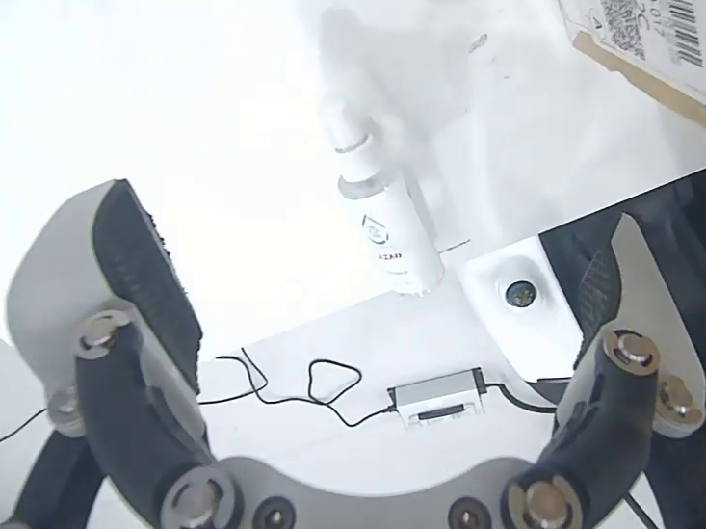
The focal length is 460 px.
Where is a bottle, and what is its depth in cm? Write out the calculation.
Location: (387, 218)
Opposite edges: (349, 210), (406, 182)
Size in the image = sqrt((406 - 349)**2 + (210 - 182)**2) = 64 px
Actual size ~ 3.7 cm
Depth = focal length * actual size / size in the image = 460 * 3.7 / 64 = 26.6 cm
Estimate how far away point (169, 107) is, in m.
0.269
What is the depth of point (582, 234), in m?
0.776
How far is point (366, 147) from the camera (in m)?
0.261
